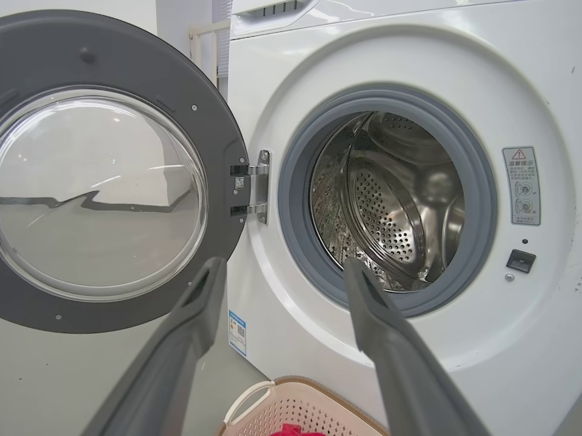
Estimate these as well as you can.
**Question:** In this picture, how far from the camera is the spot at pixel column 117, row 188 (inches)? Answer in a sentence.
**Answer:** Its depth is about 14.5 in.

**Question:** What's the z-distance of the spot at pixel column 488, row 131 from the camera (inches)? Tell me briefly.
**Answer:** About 12.2 in.

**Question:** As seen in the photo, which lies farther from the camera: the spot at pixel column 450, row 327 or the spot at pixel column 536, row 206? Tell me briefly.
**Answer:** the spot at pixel column 450, row 327

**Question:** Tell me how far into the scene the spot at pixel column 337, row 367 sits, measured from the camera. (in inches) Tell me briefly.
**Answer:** Estimated at 19.6 in.

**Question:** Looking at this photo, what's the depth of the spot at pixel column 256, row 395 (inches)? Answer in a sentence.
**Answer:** The spot at pixel column 256, row 395 sits about 19.3 in away.

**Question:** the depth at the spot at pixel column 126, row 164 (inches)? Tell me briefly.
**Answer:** About 14.4 in.

